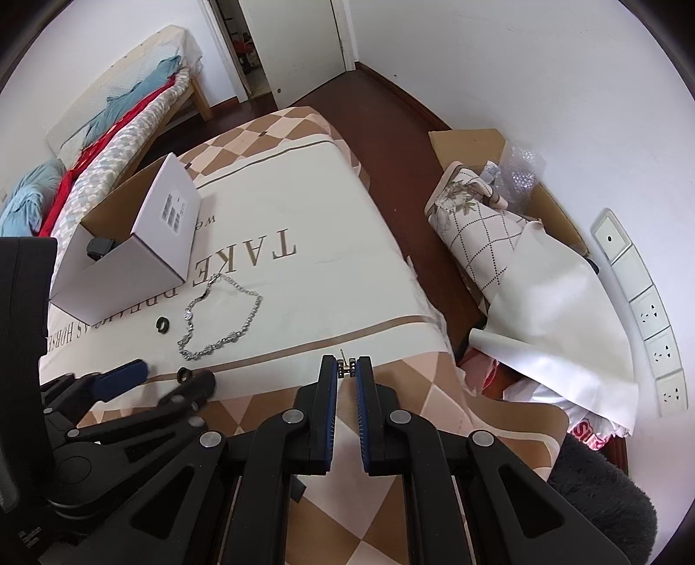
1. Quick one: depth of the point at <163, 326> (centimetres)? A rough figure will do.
19
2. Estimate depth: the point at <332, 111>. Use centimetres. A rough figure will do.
120
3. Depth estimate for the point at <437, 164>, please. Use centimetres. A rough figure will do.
89
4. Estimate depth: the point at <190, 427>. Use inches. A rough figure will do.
4
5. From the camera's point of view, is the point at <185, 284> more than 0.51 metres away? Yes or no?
No.
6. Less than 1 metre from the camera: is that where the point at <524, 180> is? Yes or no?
Yes.
